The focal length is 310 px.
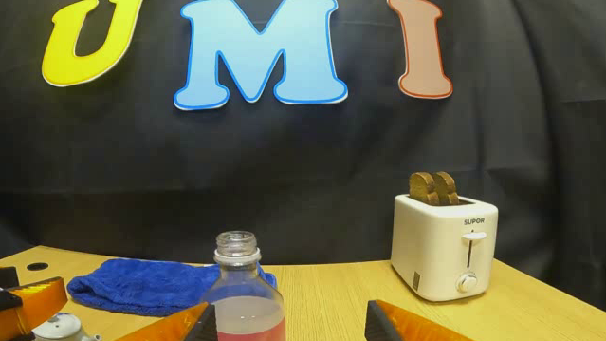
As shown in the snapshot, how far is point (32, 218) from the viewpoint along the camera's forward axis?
1.756 ft

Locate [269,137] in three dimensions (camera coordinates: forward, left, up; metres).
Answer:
(0.602, 0.066, 0.075)

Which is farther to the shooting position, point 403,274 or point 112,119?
point 112,119

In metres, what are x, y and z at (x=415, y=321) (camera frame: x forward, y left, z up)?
(0.113, -0.051, -0.075)

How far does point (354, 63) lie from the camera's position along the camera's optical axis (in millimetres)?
617

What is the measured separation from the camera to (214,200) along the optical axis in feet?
1.967

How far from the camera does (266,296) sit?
0.178 metres

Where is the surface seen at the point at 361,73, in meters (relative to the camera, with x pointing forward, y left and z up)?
(0.618, -0.128, 0.236)

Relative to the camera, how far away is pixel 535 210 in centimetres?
64.7

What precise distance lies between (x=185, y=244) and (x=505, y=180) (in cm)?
77.6

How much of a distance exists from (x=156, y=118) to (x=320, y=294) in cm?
51.1

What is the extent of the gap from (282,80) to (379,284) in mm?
486

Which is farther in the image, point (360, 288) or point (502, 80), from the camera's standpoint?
point (502, 80)

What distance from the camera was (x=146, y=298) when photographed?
0.384 m

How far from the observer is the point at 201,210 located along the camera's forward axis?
1.966 ft

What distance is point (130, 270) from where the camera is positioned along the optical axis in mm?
467

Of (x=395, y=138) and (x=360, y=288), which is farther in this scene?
(x=395, y=138)

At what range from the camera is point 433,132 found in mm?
633

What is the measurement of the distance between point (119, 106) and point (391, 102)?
1.968ft

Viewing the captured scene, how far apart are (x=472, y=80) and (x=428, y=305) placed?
1.938ft

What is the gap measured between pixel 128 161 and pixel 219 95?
25.8 cm
